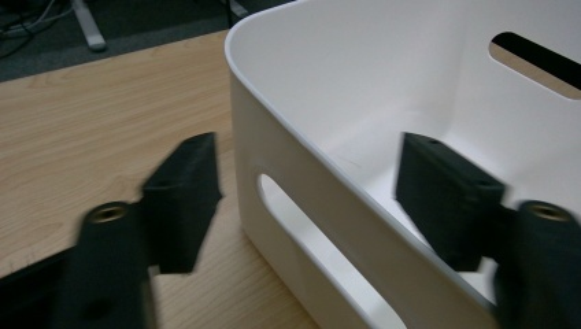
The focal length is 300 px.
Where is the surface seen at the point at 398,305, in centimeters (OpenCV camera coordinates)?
(3.4, 4.4, 9.3)

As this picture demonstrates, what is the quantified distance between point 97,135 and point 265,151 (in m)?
0.209

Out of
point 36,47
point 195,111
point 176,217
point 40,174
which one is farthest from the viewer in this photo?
point 36,47

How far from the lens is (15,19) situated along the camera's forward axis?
4.645 feet

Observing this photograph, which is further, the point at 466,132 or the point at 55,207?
the point at 466,132

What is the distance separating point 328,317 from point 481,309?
11.6 cm

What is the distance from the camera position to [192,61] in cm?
34.6

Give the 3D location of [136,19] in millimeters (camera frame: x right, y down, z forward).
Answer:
(-817, -767, 1562)

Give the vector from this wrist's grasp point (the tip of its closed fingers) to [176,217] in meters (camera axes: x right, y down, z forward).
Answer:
(-0.033, 0.018, -0.034)

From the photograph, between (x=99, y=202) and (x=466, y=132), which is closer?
(x=99, y=202)

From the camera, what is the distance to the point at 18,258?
193mm

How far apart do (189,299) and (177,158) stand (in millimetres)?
141

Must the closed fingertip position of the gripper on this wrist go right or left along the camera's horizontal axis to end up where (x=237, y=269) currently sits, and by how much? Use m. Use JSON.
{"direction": "left", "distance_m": 0.041}

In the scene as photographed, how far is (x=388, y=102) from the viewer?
296 millimetres

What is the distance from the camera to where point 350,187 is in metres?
0.088

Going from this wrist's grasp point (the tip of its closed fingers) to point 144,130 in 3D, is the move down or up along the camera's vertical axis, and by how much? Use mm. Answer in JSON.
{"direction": "up", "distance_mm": 27}

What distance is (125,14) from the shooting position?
1.578m

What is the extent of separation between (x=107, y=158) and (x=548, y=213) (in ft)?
0.922

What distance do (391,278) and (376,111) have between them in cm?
22.7

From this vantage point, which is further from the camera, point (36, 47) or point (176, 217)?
point (36, 47)

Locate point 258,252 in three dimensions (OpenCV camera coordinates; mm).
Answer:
(-24, 64, 216)

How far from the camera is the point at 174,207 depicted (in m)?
0.073

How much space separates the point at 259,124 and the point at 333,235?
2.03 inches

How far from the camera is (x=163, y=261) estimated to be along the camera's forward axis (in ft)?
0.255

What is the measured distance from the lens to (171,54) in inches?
13.74

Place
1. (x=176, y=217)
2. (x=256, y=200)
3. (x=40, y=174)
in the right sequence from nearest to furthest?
1. (x=176, y=217)
2. (x=256, y=200)
3. (x=40, y=174)

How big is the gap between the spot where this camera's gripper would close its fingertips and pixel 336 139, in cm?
17.4
